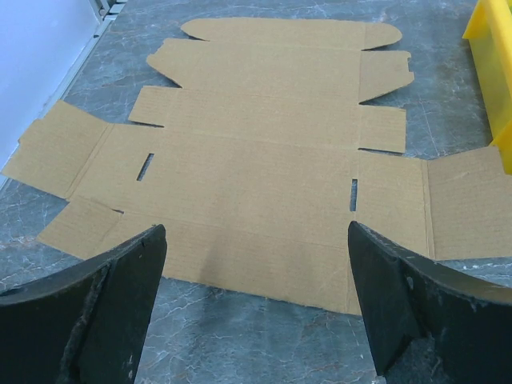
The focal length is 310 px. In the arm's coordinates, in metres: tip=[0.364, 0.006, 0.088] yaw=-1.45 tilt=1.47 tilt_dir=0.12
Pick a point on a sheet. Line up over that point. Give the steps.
Sheet: at (256, 152)
Going straight down, the gripper lands at: (265, 284)
Gap right in the image ≈ -0.005 m
Gap up in the image ≈ 0.113 m
Image right, in the arm's axes = (cos(yaw), sin(yaw)) = (cos(-1.45), sin(-1.45)) = (0.121, -0.993)
Image up, in the arm's axes = (-sin(yaw), cos(yaw)) = (0.993, 0.121)
Move = gap right × image right + gap up × image up = -0.005 × (0.121, -0.993) + 0.113 × (0.993, 0.121) = (0.112, 0.019) m
Goal = tip + move = (0.364, 0.006) + (0.112, 0.019) = (0.476, 0.025) m
Distance to move = √(0.112² + 0.019²) = 0.114 m
Lined up already (within 0.02 m)? 0.114 ≥ 0.02, so no
